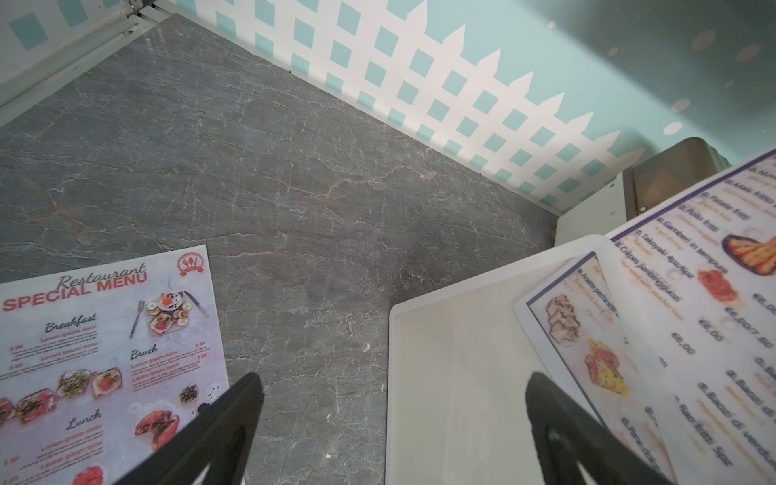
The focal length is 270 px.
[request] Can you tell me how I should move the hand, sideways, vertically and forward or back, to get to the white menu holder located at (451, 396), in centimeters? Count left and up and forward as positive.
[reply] [-4.9, -12.3, 8.0]
